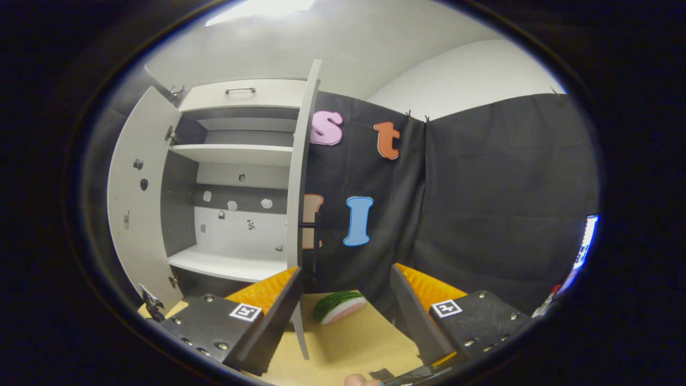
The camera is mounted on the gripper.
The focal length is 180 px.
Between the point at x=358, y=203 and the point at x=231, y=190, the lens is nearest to the point at x=231, y=190.
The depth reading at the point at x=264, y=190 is 70 centimetres.
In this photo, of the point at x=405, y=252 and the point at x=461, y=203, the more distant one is the point at x=405, y=252.
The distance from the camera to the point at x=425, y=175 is 104 centimetres.
